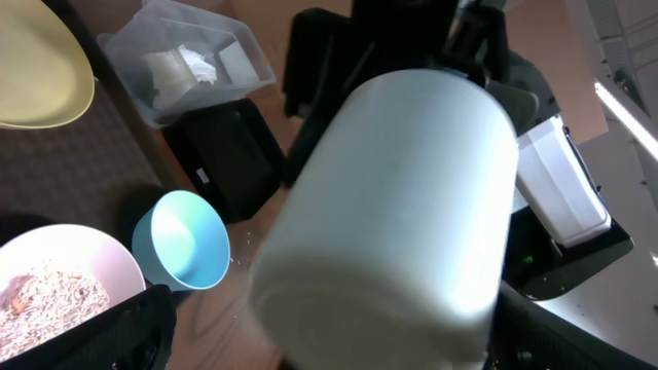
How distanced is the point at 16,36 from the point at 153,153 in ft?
0.574

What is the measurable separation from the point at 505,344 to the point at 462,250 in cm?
3.1

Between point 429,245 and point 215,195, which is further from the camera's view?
point 215,195

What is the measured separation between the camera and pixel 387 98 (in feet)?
0.339

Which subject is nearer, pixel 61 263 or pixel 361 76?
pixel 361 76

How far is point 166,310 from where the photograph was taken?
9.1cm

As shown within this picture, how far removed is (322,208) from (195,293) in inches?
15.88

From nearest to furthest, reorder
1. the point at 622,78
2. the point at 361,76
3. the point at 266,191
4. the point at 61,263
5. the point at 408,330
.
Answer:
1. the point at 408,330
2. the point at 361,76
3. the point at 61,263
4. the point at 266,191
5. the point at 622,78

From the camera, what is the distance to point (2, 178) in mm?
281

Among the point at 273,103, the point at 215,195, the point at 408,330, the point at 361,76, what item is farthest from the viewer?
the point at 273,103

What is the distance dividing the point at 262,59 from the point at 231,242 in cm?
39.1

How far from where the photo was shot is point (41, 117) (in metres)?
0.327

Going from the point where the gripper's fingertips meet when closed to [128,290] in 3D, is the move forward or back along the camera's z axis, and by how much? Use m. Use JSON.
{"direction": "forward", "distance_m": 0.210}

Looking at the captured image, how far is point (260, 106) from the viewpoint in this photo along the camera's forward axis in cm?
82.7

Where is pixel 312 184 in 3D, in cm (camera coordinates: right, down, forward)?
(-0.5, 0.0, 8.9)

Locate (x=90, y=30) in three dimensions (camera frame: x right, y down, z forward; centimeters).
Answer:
(-31.5, -20.3, 43.3)

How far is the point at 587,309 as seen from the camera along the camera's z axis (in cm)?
311.3

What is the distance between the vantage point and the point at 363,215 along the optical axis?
0.253 ft

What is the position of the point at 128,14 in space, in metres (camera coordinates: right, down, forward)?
(-0.318, -0.266, 0.515)

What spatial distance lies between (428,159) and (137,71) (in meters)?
0.491

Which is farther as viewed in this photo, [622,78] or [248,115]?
[622,78]

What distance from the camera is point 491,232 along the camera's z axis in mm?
86

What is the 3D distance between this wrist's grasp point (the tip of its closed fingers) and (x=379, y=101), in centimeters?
6.2

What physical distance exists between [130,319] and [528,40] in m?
1.271

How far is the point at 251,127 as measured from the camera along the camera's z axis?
729mm

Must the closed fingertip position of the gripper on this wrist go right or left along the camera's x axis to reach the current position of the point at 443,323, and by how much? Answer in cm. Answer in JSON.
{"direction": "right", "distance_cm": 2.5}

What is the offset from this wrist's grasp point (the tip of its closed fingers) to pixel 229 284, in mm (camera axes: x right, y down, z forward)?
(-147, 110, 390)
